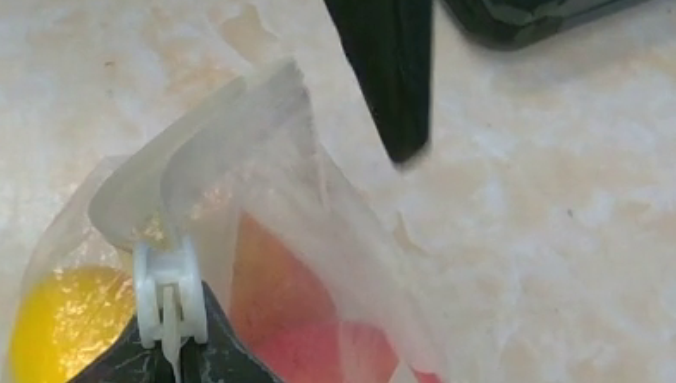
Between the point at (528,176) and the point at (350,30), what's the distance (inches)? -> Roughly 12.8 inches.
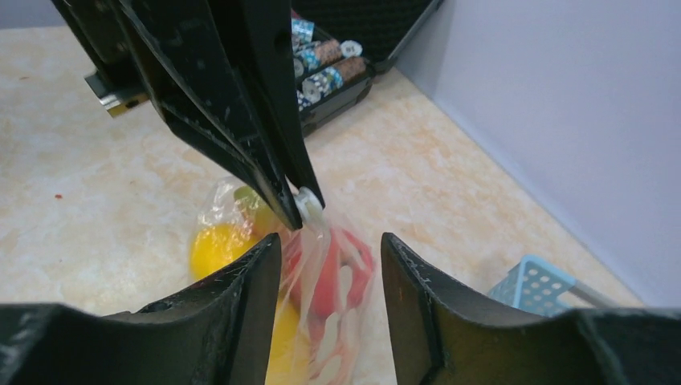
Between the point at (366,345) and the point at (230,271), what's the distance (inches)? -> Roughly 12.0 inches.
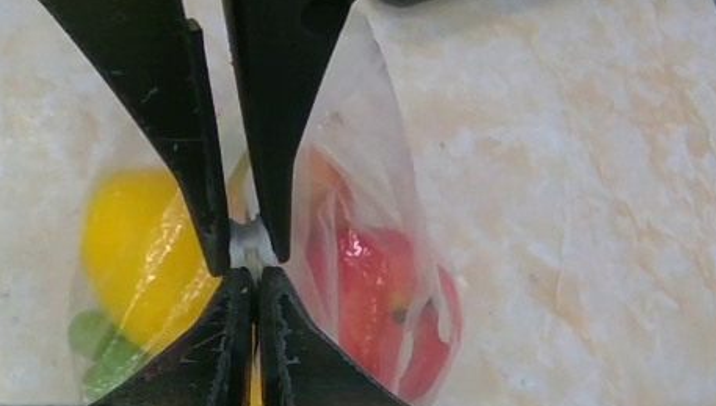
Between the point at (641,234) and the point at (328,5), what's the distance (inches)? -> Roughly 17.3 inches.
